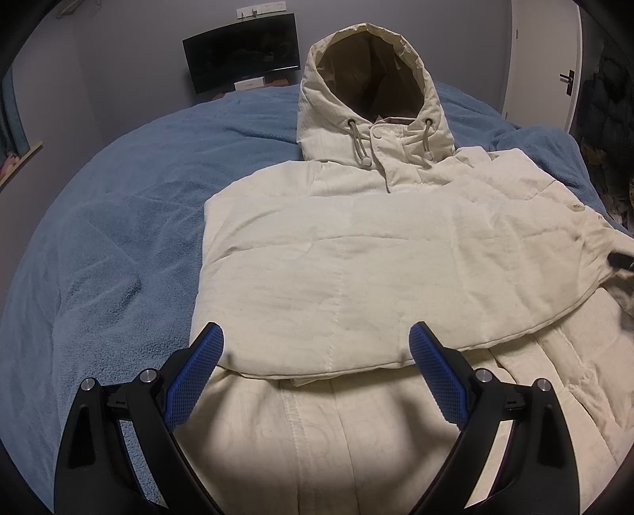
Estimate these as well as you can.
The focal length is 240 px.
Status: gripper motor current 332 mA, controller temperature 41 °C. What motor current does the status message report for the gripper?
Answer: 332 mA
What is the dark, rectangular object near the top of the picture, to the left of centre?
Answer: It appears to be a flat-screen television or monitor.
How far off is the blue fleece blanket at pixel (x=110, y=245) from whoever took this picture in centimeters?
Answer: Approximately 23.5 cm.
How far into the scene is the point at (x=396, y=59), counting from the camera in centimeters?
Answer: Approximately 32.2 cm.
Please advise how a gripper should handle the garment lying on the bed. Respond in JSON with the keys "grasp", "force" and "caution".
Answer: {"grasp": "pinch a fold or an edge of the fabric", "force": "gentle but firm enough to prevent slipping", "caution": "avoid snagging the drawstrings"}
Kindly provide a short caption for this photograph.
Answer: Garment laid out before a robotic gripper
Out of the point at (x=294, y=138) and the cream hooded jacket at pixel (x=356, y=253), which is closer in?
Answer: The cream hooded jacket at pixel (x=356, y=253).
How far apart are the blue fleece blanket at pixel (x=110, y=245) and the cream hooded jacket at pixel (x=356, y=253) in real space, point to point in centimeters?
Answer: Approximately 30.5 cm.
